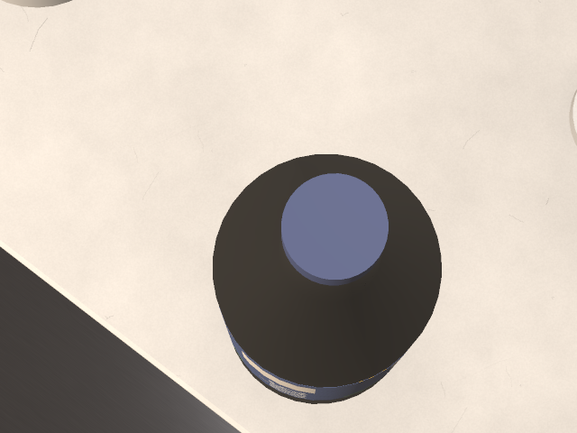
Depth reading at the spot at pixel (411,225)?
0.715 m
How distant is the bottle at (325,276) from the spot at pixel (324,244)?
0.009 m
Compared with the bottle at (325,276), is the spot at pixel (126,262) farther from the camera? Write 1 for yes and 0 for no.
1
